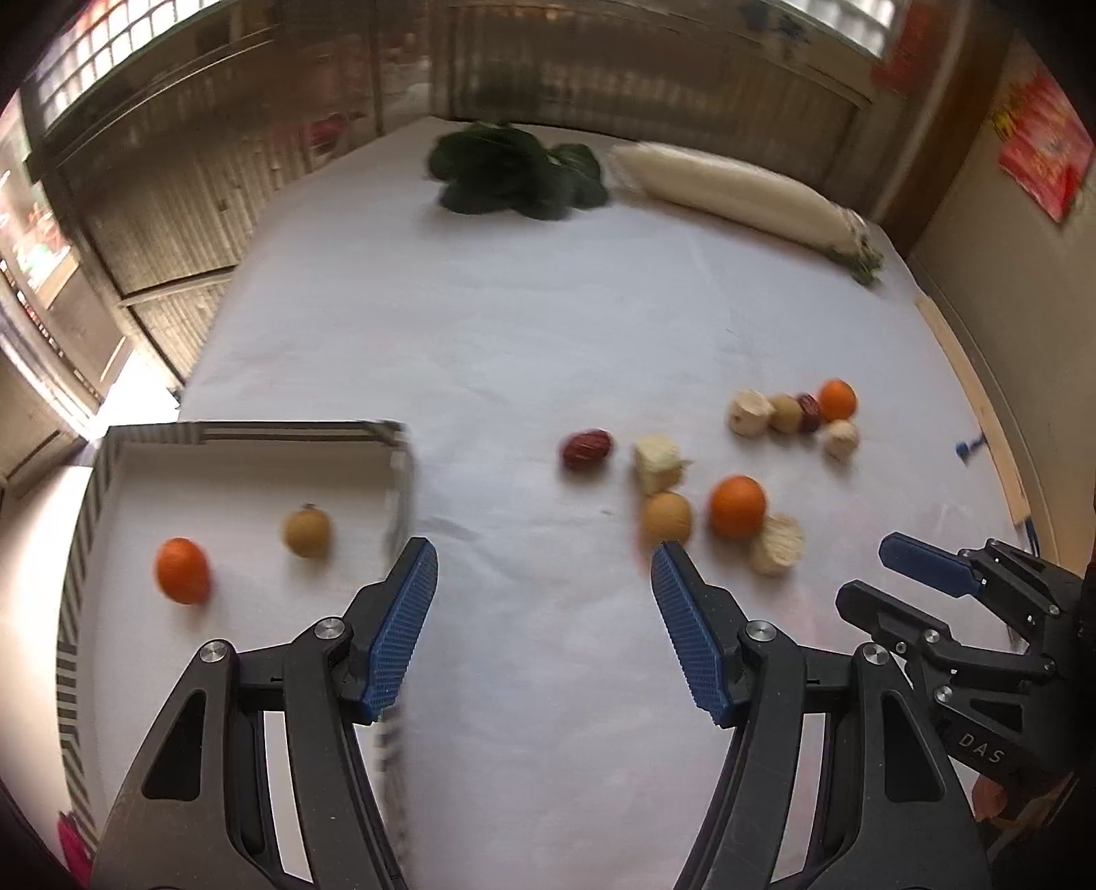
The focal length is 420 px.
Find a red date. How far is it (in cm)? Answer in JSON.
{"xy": [586, 449], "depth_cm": 20.9}
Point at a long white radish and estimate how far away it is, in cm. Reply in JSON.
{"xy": [740, 187], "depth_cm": 33.1}
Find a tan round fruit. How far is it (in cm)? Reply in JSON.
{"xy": [309, 531], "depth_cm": 16.8}
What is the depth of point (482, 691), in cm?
16.1
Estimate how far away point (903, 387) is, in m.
0.285
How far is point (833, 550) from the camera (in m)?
0.205
